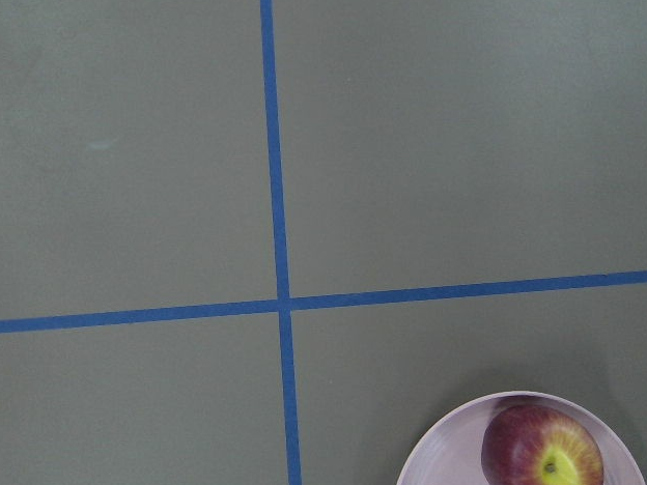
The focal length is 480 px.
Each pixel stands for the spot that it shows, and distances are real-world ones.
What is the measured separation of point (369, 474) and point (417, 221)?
20.9 cm

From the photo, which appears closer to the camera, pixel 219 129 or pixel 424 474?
pixel 424 474

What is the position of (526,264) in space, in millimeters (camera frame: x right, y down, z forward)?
(170, 19, 403)

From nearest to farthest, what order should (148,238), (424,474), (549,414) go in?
1. (549,414)
2. (424,474)
3. (148,238)

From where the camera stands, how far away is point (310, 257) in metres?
0.399

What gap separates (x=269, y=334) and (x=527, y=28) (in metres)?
0.347

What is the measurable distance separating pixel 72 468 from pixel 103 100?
0.301 meters

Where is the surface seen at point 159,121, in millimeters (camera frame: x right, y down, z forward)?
(-138, -102, 407)

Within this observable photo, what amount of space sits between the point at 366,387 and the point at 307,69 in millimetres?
271

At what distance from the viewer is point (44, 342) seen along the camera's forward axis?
0.388 metres

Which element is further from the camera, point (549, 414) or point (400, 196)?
point (400, 196)

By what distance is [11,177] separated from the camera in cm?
40.0

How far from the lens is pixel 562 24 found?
42.4 centimetres

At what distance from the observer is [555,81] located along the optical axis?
16.48 inches

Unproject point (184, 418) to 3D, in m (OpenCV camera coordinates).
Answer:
(-0.111, 0.141, 0.385)

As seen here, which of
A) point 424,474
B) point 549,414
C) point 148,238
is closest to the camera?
point 549,414

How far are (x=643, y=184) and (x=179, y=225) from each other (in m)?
0.396

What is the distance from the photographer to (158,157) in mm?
404

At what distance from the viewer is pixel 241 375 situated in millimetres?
389

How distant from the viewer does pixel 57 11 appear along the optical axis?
0.414m

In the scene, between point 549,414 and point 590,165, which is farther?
point 590,165

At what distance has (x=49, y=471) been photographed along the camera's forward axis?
1.242 feet
